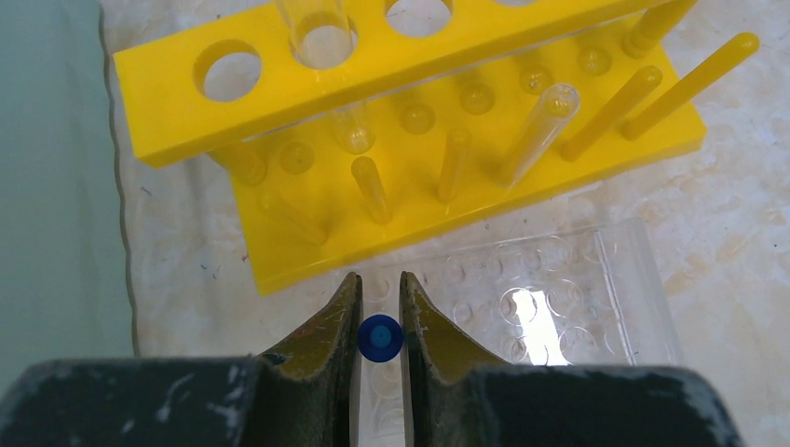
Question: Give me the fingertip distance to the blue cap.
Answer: around 0.04 meters

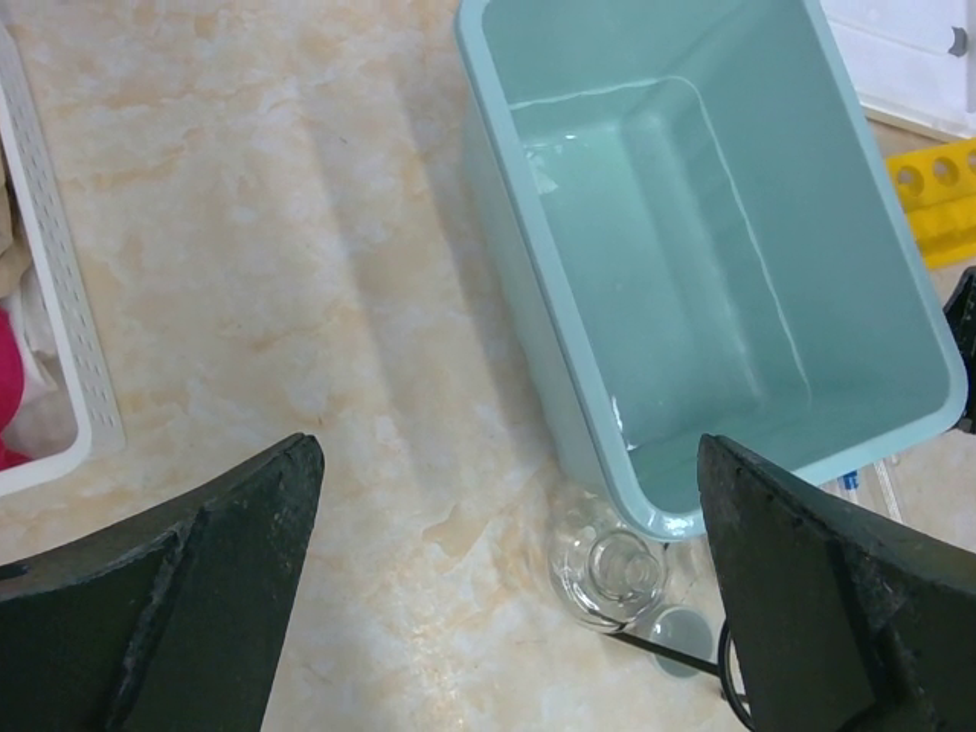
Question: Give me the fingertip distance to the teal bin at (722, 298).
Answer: around 0.38 meters

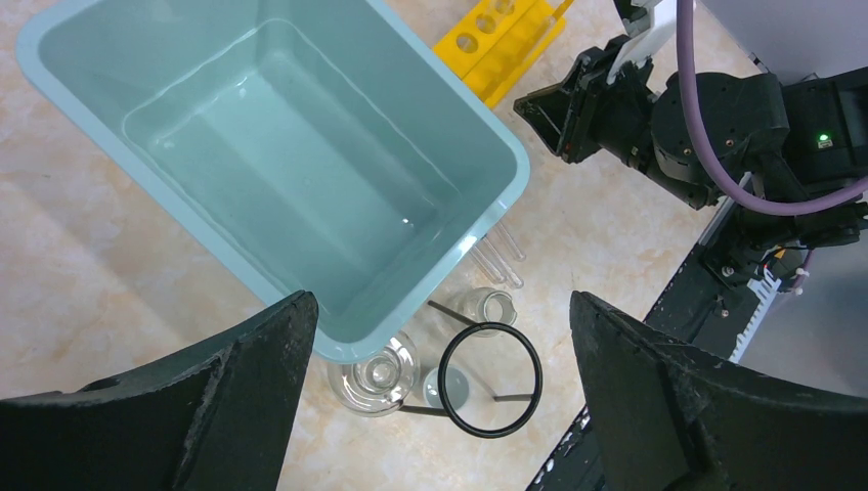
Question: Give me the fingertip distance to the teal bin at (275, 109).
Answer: around 0.36 meters

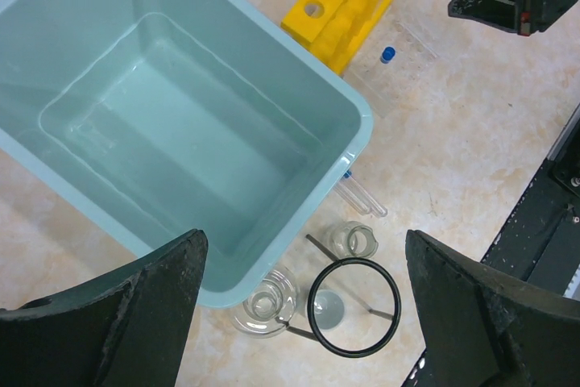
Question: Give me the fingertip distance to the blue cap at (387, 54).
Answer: around 0.39 meters

